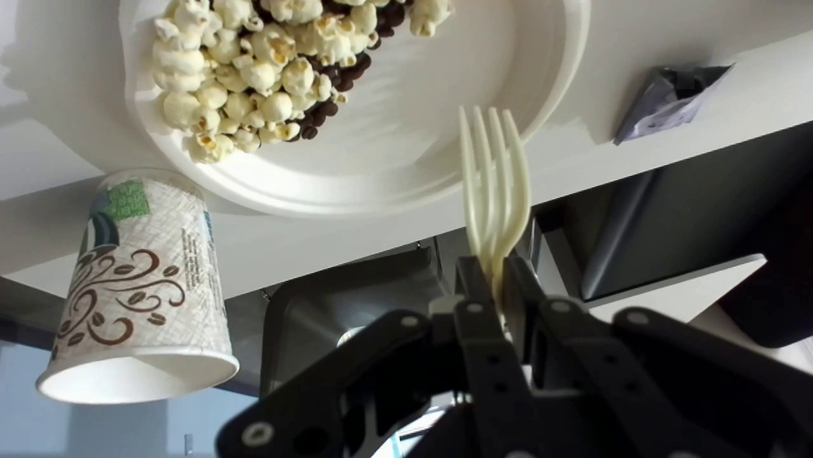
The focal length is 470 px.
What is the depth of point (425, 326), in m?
0.118
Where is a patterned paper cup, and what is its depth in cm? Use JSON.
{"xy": [146, 273], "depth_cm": 23.1}
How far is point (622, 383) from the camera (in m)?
0.089
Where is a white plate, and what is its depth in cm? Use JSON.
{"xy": [412, 114], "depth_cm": 28.0}
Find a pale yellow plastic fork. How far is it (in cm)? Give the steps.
Pixel: (495, 189)
Edge pixels: (464, 207), (529, 202)
Size in pixels = √((529 − 464)² + (207 − 202)²) = 65 px
Physical size ≈ 2.4 cm
Distance from the camera = focal length × physical size ÷ size in pixels = 470 × 2.4 ÷ 65 = 17.4 cm
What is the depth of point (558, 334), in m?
0.113
